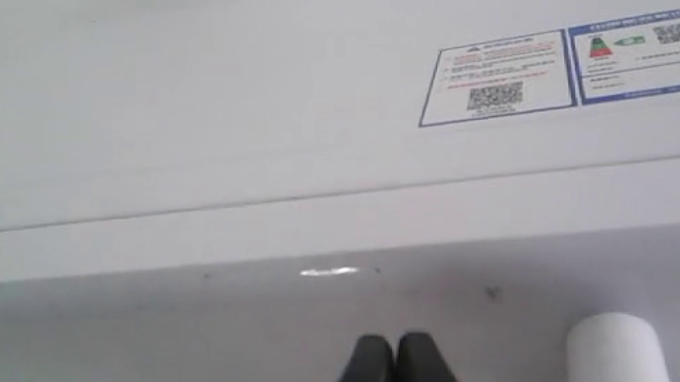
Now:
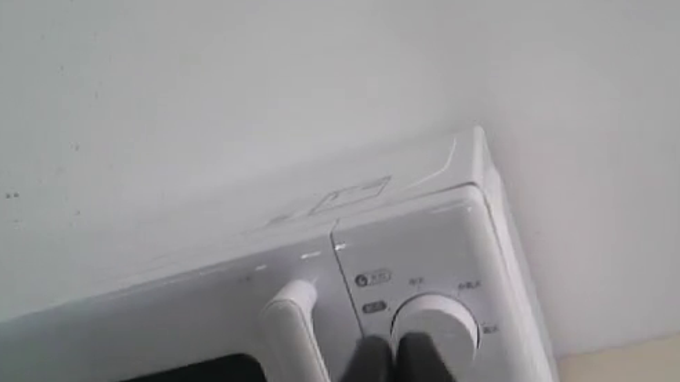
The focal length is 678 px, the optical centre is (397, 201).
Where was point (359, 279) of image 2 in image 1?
out of view
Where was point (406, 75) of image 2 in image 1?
out of view
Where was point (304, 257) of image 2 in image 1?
[653, 267]
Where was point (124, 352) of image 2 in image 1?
[201, 373]
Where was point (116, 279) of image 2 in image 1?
[173, 198]
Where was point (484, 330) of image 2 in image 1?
out of view
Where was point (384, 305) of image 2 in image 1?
out of view
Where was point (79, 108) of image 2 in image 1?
out of view
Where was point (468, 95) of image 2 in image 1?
out of view
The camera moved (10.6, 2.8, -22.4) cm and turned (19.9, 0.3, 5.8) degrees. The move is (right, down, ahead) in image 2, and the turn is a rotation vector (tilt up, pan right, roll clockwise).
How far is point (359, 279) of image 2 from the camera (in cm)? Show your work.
Match in image 1: out of view, so can't triangulate
Depth ≈ 35.4 cm
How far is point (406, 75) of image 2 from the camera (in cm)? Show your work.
Match in image 1: out of view, so can't triangulate
Depth ≈ 64.2 cm
